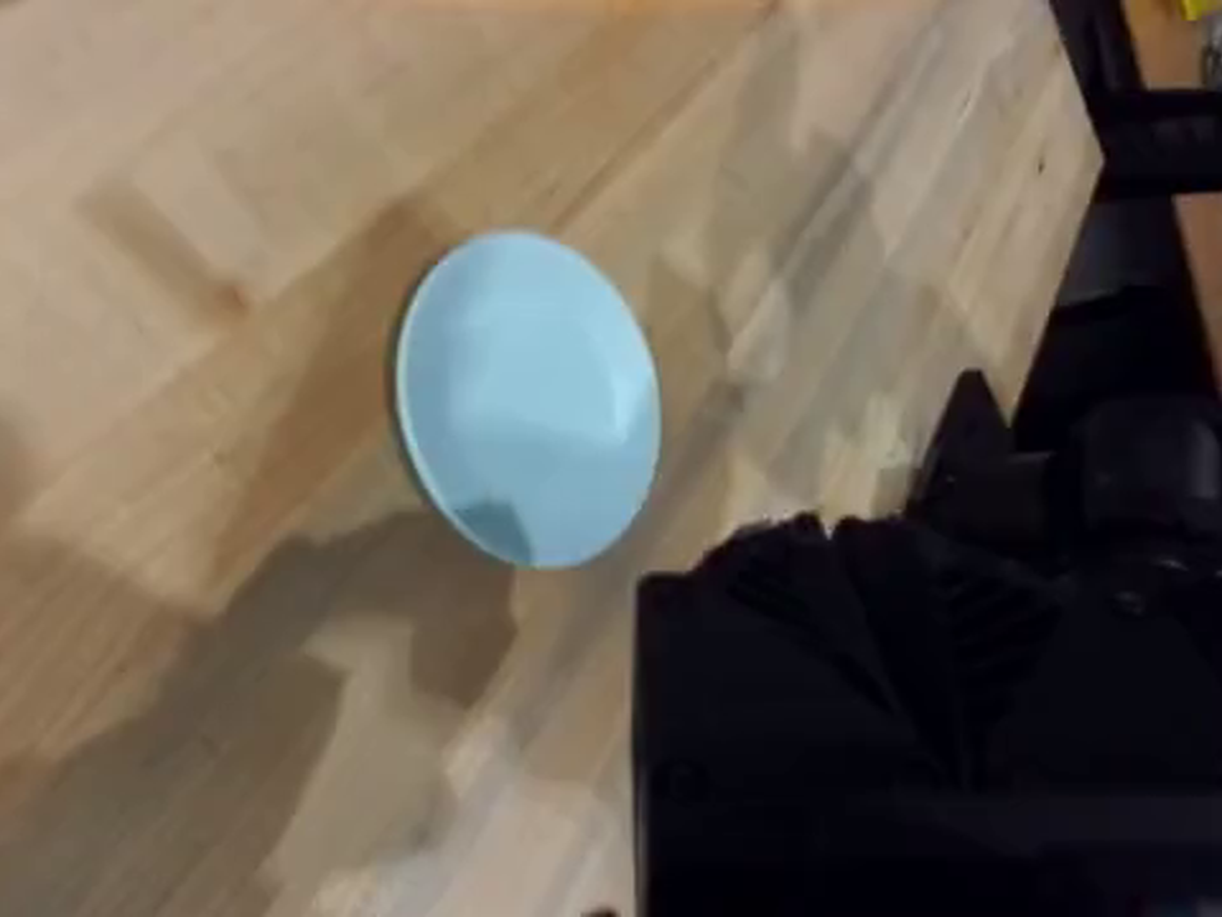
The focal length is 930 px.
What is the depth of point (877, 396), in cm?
49.6
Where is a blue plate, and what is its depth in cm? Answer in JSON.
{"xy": [528, 398], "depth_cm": 31.4}
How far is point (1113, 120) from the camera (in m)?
1.160
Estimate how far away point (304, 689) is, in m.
0.252
